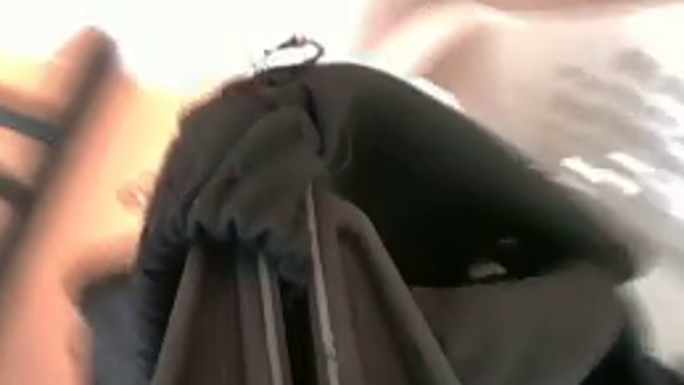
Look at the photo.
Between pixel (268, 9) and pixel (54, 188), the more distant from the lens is pixel (54, 188).
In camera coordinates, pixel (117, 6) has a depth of 788 mm.
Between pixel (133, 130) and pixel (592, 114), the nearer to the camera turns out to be pixel (592, 114).
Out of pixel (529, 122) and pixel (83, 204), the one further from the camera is pixel (83, 204).
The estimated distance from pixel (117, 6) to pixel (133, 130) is 130 mm.
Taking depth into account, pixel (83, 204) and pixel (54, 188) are 33 mm apart.
